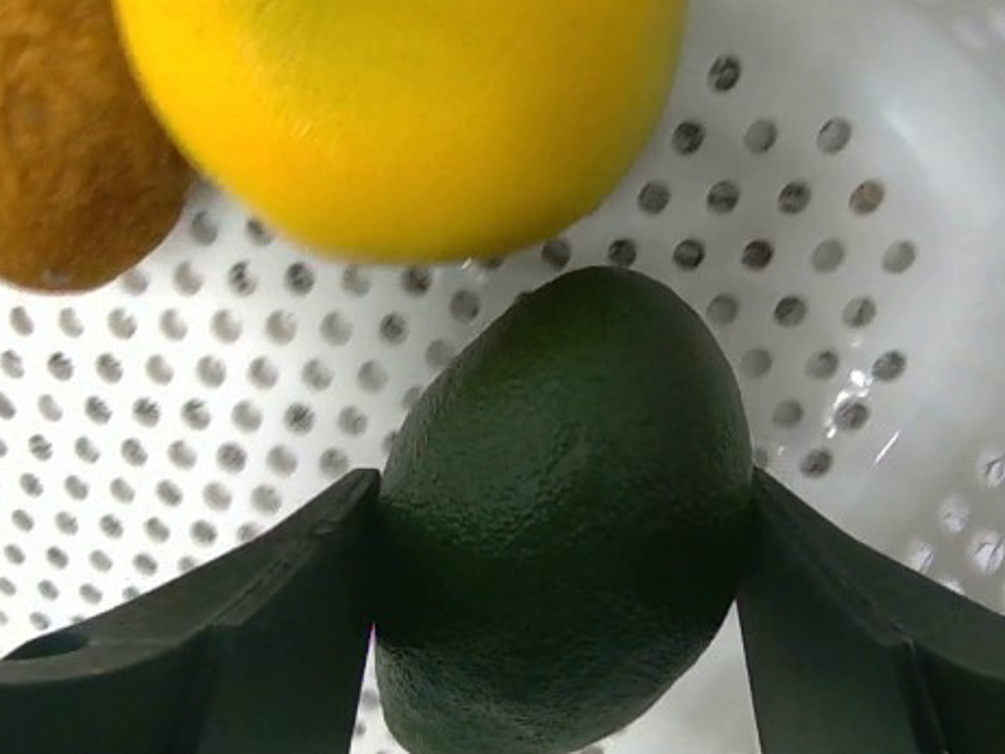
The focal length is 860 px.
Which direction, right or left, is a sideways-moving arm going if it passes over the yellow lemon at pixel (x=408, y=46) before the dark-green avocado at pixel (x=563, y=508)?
right
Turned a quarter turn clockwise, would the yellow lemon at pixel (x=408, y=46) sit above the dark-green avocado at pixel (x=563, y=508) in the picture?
yes
